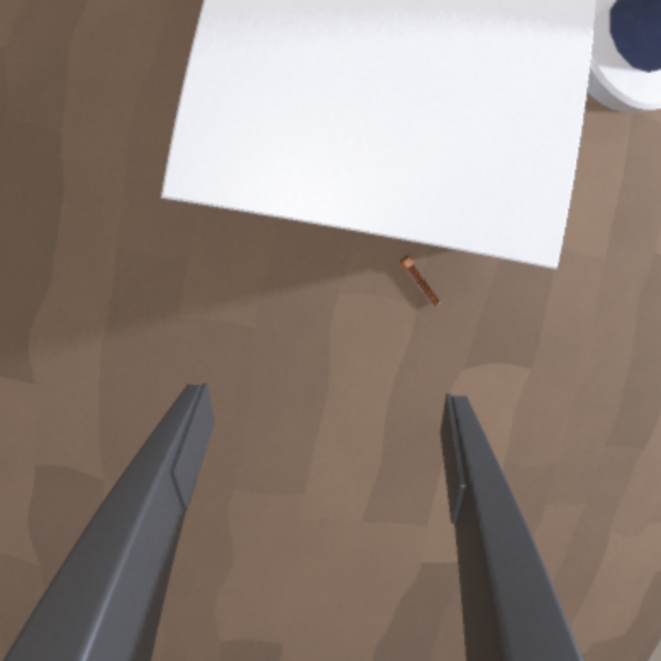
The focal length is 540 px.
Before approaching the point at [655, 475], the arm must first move 215 millimeters right and 178 millimeters down.
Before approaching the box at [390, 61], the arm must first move 18 millimeters right and 85 millimeters up.
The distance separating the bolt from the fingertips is 127 millimeters.
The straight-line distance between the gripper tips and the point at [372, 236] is 127 millimeters.
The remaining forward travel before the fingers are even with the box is 66 millimeters.
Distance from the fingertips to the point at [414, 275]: 126 millimeters.
